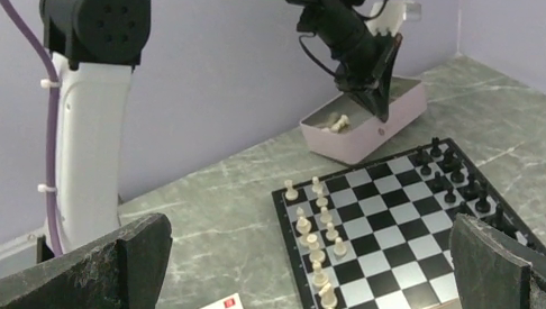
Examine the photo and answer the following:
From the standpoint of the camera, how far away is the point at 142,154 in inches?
31.64

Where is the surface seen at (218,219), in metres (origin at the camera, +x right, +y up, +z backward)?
(-0.077, -0.095, -0.720)

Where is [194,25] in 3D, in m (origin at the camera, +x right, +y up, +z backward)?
(-0.113, 0.191, -0.742)

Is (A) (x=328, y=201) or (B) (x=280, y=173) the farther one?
(B) (x=280, y=173)

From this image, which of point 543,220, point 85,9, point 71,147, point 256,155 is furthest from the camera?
point 256,155

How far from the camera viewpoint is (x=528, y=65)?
2.603ft

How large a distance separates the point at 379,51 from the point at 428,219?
23.5cm

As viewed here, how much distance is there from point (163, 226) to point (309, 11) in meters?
0.495

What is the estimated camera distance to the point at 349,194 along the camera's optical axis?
26.42 inches

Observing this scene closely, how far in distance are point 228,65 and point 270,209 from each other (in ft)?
0.801

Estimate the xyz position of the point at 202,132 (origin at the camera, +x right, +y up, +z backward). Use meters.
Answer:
(-0.113, 0.037, -0.828)

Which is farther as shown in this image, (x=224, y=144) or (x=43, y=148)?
(x=224, y=144)

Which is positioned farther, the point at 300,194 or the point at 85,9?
the point at 300,194

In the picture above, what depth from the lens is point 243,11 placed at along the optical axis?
2.492 ft

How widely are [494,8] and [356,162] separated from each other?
15.54 inches

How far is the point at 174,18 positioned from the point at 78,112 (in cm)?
33.0

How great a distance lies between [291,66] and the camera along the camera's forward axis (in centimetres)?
83.3

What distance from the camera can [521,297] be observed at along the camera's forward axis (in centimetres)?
8.9

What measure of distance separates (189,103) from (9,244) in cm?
34.7

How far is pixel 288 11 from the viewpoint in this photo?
787mm

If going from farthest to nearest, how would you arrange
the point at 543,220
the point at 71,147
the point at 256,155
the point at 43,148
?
the point at 256,155 > the point at 43,148 > the point at 543,220 > the point at 71,147

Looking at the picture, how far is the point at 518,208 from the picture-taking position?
0.596 metres

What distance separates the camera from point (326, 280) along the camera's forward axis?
0.550 meters
